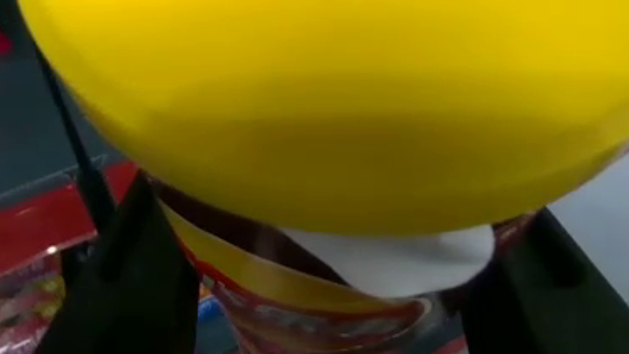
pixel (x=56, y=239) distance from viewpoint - 32.7 centimetres.
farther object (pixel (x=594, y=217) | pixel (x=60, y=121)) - Pixel (x=594, y=217).
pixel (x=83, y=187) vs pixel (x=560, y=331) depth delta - 24.3 centimetres.
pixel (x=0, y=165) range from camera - 33.1 centimetres.
